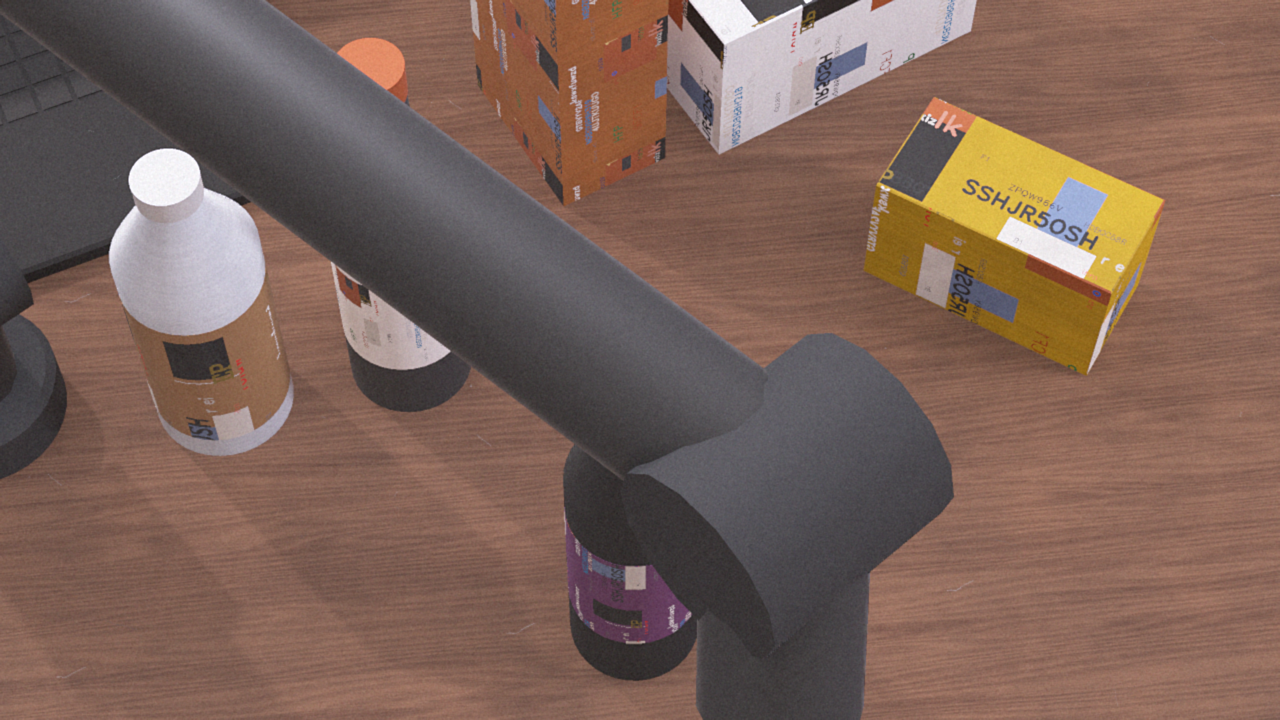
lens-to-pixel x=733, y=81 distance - 1213 millimeters
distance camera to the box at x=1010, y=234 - 1143 millimeters
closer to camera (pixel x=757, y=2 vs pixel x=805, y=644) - pixel x=805, y=644
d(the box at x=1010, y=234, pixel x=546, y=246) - 508 millimeters
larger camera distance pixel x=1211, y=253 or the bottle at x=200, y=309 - pixel x=1211, y=253
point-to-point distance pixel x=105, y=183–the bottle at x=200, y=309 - 207 millimeters
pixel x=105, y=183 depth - 1235 millimeters
